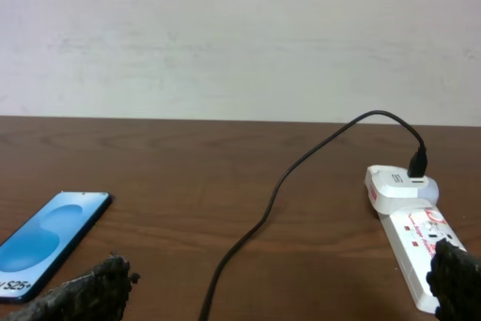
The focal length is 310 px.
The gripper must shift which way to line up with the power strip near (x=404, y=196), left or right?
Right.
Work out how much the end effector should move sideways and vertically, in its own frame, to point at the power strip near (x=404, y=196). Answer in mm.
143 mm right, 90 mm down.
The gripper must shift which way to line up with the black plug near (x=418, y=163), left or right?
Right.
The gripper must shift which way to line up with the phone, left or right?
Left.
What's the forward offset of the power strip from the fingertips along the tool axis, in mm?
210 mm.
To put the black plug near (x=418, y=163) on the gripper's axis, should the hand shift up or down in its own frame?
Down.
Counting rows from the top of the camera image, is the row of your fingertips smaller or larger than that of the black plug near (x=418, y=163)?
Larger.
